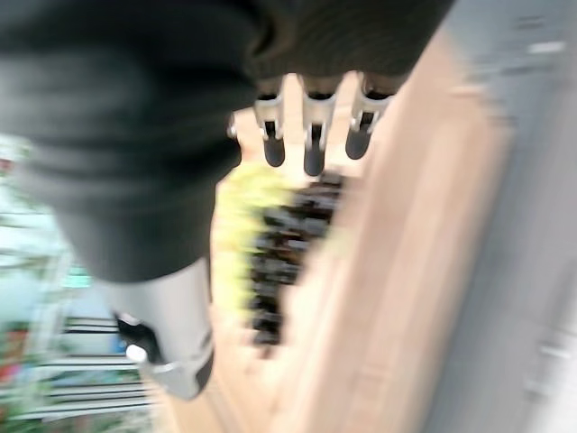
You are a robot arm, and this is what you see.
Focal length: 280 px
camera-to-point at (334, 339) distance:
6.5 inches
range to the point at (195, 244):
3.1 inches
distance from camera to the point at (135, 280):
3.0 inches
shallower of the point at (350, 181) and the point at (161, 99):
The point at (161, 99)
